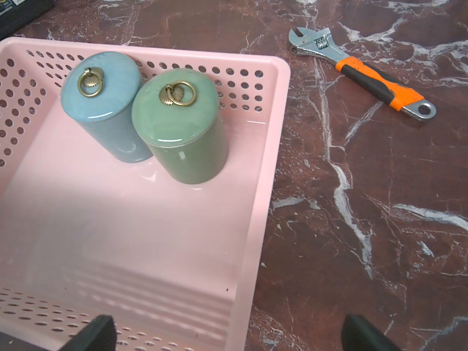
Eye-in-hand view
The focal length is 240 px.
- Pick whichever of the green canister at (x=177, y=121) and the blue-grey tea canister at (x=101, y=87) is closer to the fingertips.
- The green canister — that one's closer.
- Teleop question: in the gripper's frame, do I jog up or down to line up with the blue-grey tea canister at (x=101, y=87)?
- It's up.
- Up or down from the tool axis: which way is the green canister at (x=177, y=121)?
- It's up in the gripper's frame.
